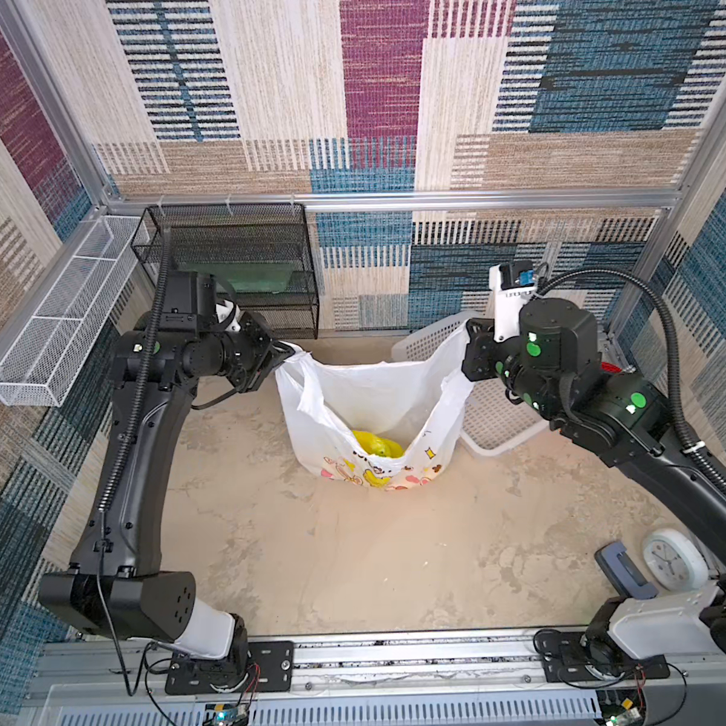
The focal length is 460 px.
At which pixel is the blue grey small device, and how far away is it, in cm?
(608, 553), 84.0 cm
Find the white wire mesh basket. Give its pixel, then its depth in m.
(39, 368), 0.713 m
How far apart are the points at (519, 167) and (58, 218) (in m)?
0.89
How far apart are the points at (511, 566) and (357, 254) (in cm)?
74.8
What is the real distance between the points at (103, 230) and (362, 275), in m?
0.56
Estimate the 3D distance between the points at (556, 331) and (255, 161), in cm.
73.3
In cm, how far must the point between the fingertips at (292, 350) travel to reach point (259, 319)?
9.8
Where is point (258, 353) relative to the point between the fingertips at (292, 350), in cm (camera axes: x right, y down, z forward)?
-2.7, 1.0, -9.8
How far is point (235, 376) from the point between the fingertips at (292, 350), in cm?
10.6
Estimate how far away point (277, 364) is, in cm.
66.5
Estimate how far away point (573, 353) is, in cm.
43.1
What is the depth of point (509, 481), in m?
0.96
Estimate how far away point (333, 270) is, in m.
1.12
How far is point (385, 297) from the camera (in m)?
1.20
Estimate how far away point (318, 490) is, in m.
0.96
